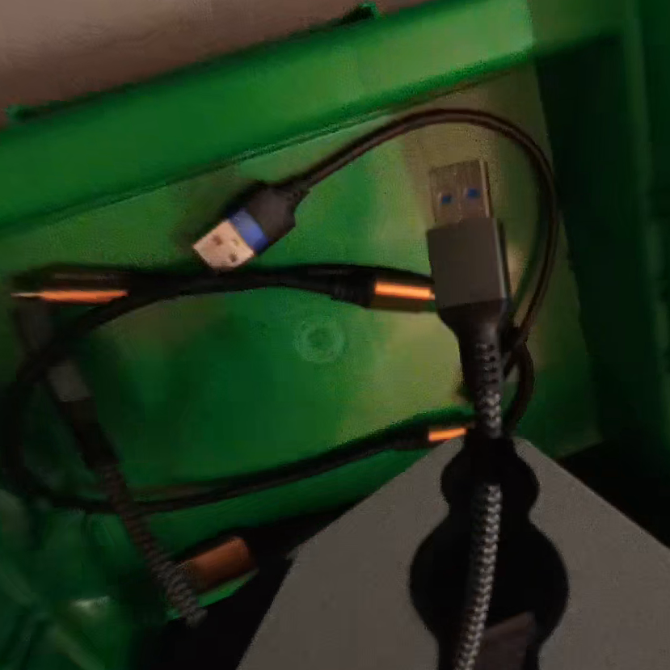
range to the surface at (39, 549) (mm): 201
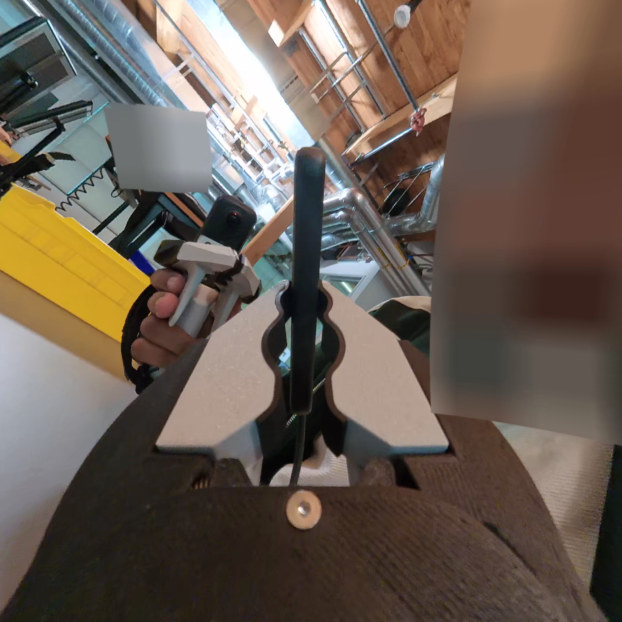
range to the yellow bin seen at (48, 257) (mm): 409
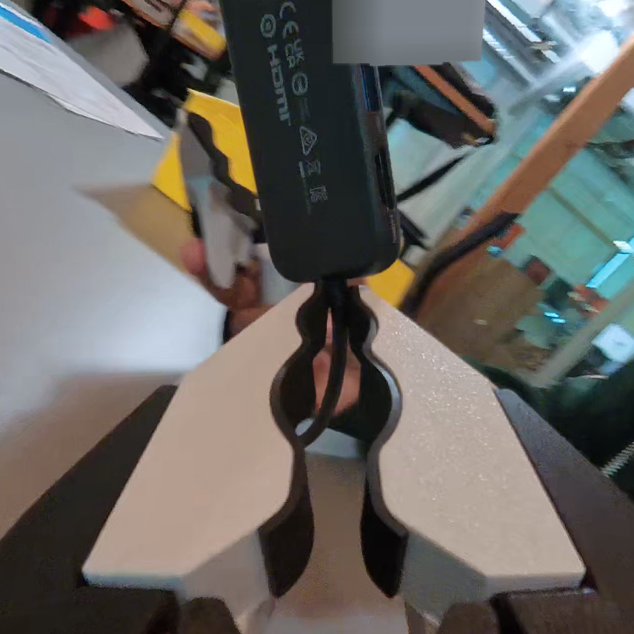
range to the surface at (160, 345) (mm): 320
